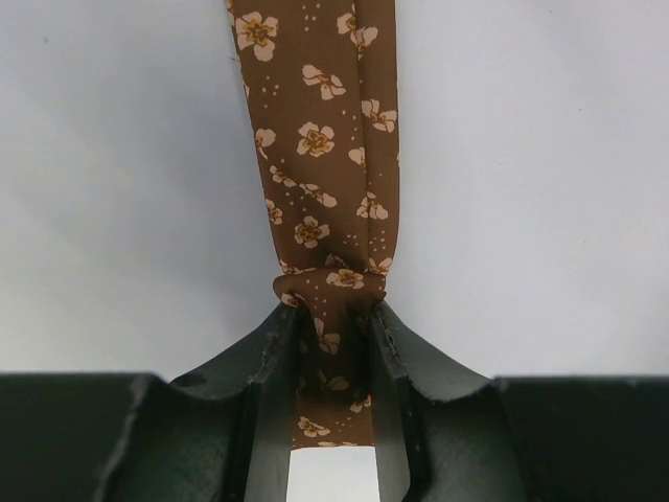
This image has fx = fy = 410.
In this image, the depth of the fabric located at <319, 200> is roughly 12.0cm.
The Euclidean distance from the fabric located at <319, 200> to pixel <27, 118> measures 9.5cm.
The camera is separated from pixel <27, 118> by 12.6cm.
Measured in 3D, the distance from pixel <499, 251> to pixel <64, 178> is 15.0cm.
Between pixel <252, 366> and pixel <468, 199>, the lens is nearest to pixel <252, 366>.
